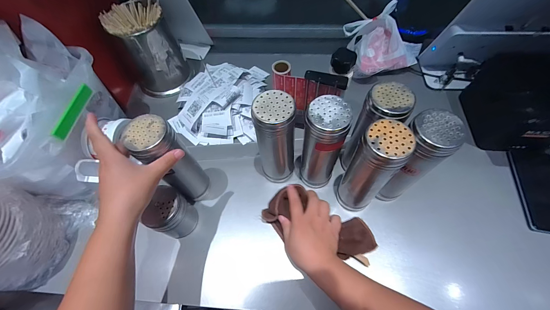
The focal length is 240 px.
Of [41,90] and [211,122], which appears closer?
[41,90]

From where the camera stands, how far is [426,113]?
0.31 metres

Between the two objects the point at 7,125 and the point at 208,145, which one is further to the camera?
the point at 208,145

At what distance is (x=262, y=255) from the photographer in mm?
448

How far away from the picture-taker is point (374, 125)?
0.31m

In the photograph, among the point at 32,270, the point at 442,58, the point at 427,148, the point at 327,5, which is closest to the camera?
the point at 427,148

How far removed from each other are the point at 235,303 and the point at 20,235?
0.35 metres

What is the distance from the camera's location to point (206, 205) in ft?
1.53

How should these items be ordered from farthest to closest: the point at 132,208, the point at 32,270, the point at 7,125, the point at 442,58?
the point at 442,58, the point at 32,270, the point at 7,125, the point at 132,208

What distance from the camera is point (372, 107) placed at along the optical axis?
1.096ft

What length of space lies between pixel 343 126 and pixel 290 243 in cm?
20.7

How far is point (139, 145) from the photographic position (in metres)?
0.31

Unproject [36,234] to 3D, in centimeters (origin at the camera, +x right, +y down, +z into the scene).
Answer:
(-38.3, 12.8, 38.8)

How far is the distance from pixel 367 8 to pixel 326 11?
0.12 m

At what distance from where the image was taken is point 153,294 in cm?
40.2

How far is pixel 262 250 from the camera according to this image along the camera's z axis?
45.1 cm

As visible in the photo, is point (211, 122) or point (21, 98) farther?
point (211, 122)

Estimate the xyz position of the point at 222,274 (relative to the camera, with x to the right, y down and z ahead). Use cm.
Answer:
(-9.3, 21.0, 42.3)

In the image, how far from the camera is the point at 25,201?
38.5cm

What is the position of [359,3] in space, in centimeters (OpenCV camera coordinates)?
(22.9, -40.8, 65.0)

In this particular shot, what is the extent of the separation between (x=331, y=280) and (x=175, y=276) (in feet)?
0.87

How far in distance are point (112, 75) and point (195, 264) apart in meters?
0.50

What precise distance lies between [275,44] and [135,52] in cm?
37.2
